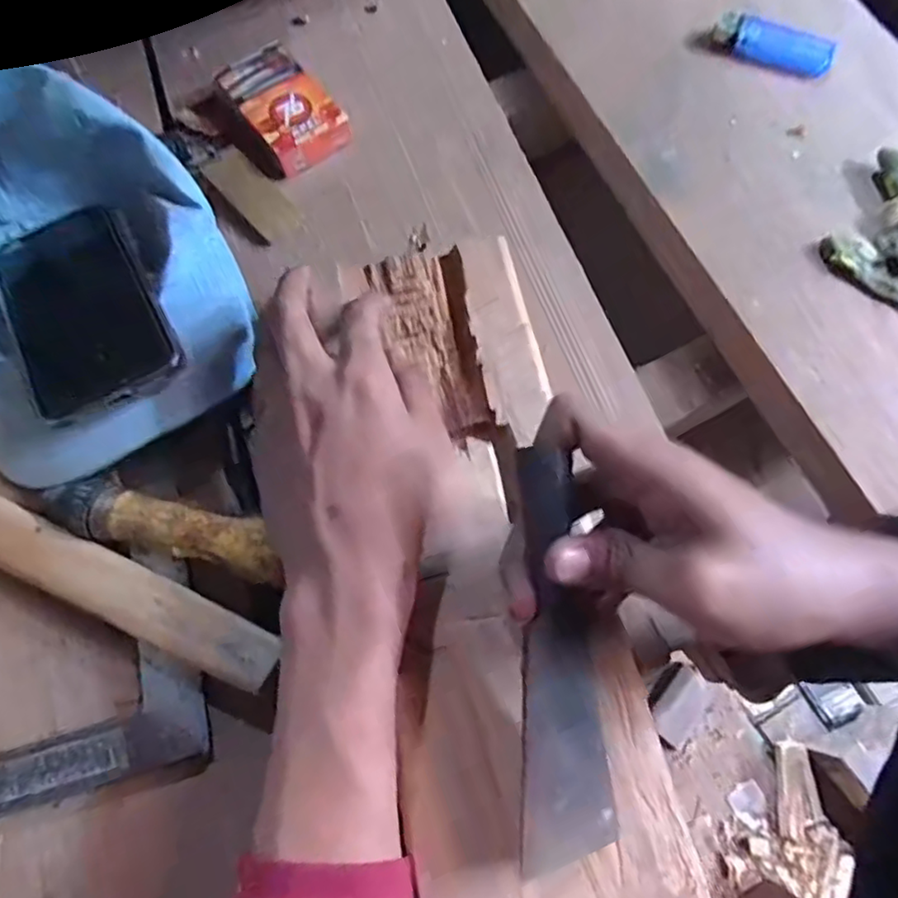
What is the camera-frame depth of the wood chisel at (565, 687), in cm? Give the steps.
Edge pixels: (562, 448), (565, 866)
Actual span across the view ≈ 16.6 cm
Span in pixels = sqrt((565 - 562)^2 + (866 - 448)^2) = 418 px
Focal length ≈ 630 px
Distance from the camera = focal length * actual span / span in pixels = 630 * 16.6 / 418 = 25.0 cm
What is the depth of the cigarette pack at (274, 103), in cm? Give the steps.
Edge pixels: (235, 63), (319, 163)
Actual span across the view ≈ 8.5 cm
Span in pixels = sqrt((319 - 235)^2 + (163 - 63)^2) = 131 px
Distance from the camera = focal length * actual span / span in pixels = 630 * 8.5 / 131 = 40.9 cm
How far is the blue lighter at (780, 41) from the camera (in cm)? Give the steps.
Edge pixels: (712, 26), (832, 65)
Actual span across the view ≈ 8.6 cm
Span in pixels = sqrt((832 - 712)^2 + (65 - 26)^2) = 126 px
Distance from the camera = focal length * actual span / span in pixels = 630 * 8.6 / 126 = 43.0 cm
